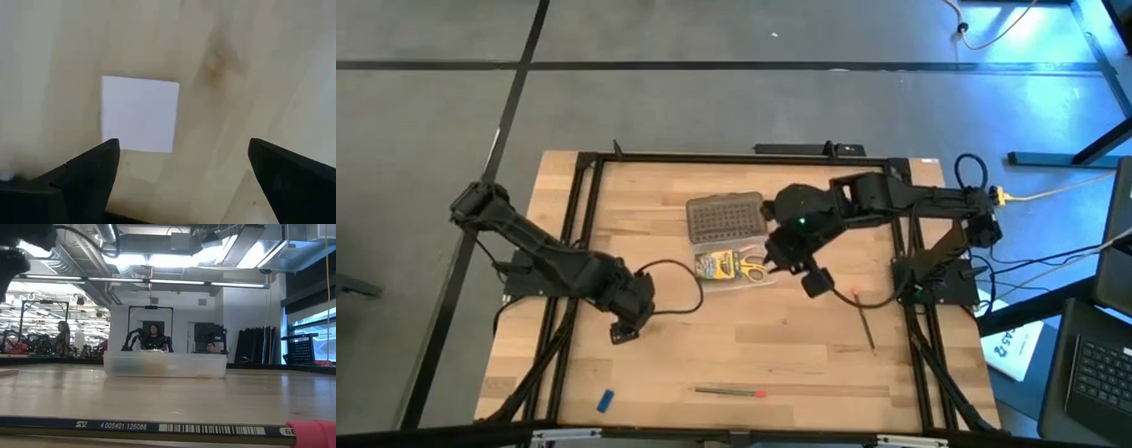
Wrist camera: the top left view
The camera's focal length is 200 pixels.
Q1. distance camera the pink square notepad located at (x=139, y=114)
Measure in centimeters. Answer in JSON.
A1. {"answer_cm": 21.2}

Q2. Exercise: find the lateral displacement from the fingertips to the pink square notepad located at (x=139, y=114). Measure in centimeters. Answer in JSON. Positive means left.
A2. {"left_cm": 3.6}

